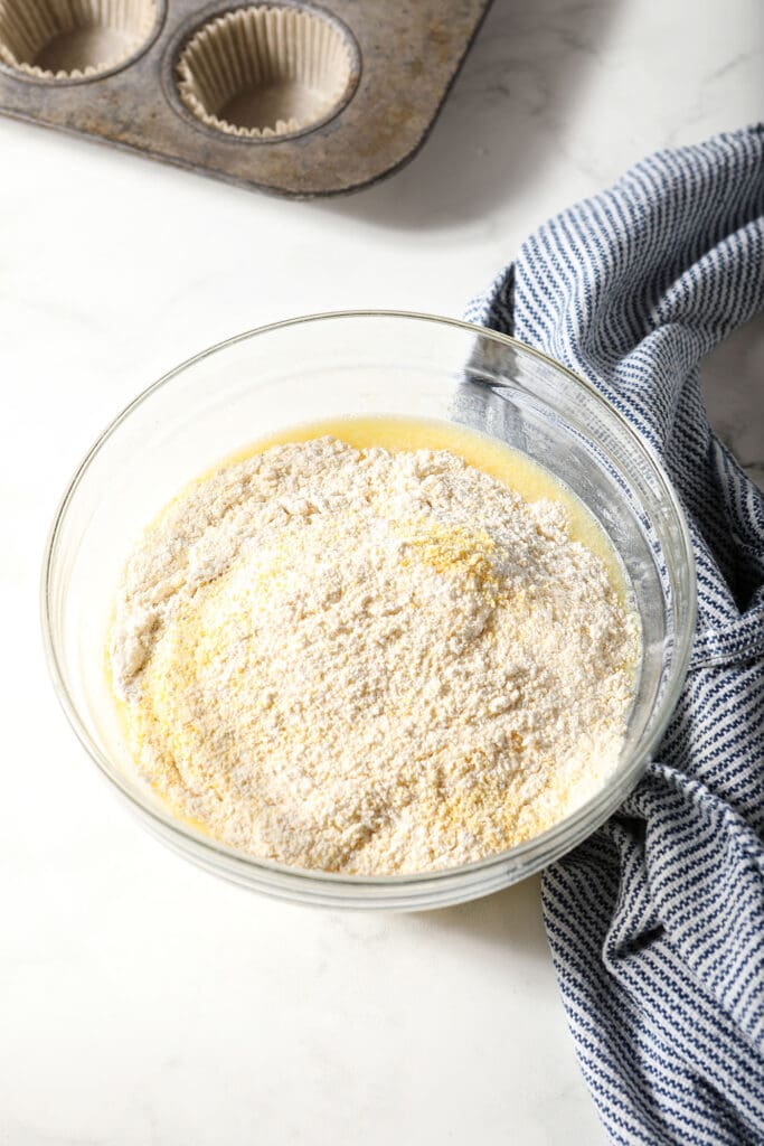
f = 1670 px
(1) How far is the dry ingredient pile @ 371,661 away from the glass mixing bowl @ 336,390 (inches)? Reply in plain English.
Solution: Straight-line distance, the dry ingredient pile @ 371,661 to the glass mixing bowl @ 336,390: 5.7 inches.
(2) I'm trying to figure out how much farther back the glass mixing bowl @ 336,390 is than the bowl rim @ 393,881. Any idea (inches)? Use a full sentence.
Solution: Relative to the camera, the glass mixing bowl @ 336,390 is deeper than the bowl rim @ 393,881 by 5.8 inches.
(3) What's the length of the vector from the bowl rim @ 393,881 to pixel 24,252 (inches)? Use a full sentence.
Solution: The direct distance between the bowl rim @ 393,881 and pixel 24,252 works out to 14.1 inches.
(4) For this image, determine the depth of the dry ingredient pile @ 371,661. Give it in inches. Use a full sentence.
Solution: The z-distance from the camera to the dry ingredient pile @ 371,661 is 22.7 inches.
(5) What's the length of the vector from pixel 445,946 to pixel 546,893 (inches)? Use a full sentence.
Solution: The straight-line distance between pixel 445,946 and pixel 546,893 is 1.6 inches.
